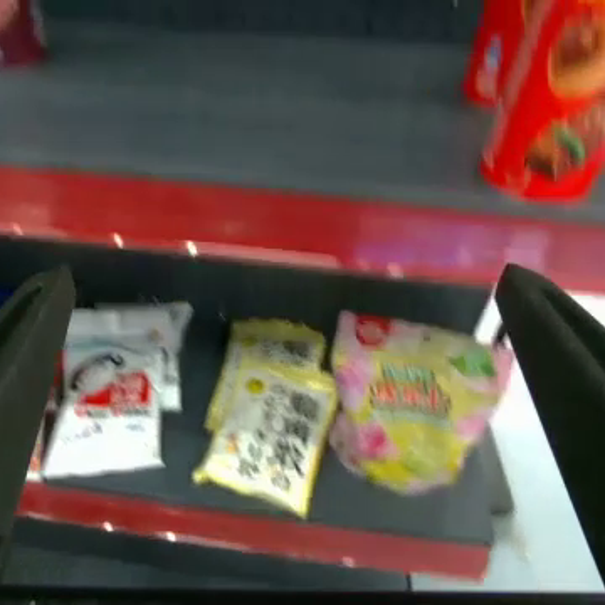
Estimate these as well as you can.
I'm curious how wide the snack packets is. 4.7 inches
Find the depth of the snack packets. 27.0 inches
